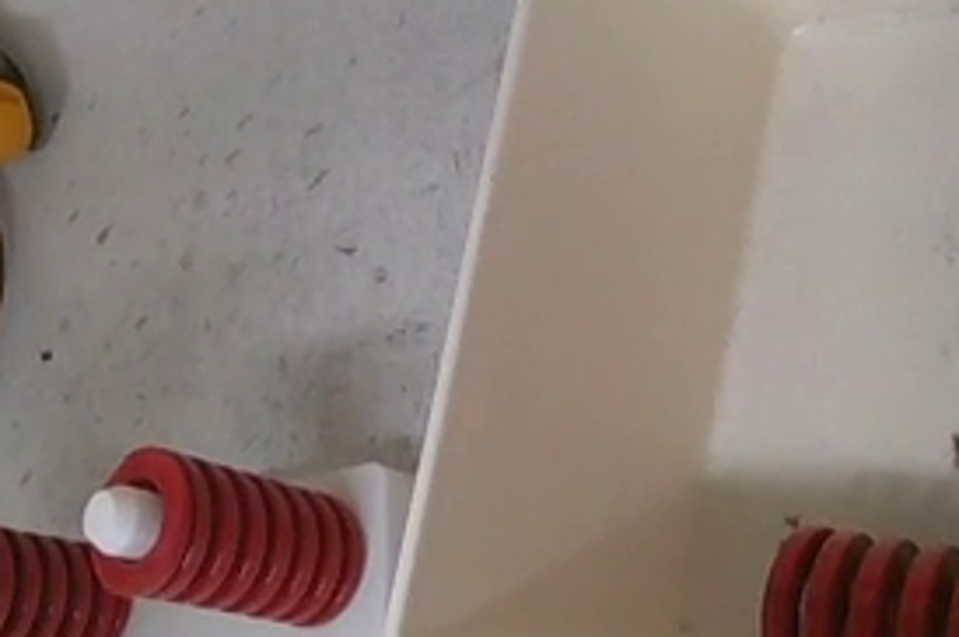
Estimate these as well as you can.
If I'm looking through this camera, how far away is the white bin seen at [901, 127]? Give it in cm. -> Approximately 24.8 centimetres
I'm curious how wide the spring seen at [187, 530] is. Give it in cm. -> Approximately 2.7 centimetres
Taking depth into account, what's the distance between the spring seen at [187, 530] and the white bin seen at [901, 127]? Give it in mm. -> Approximately 153 millimetres
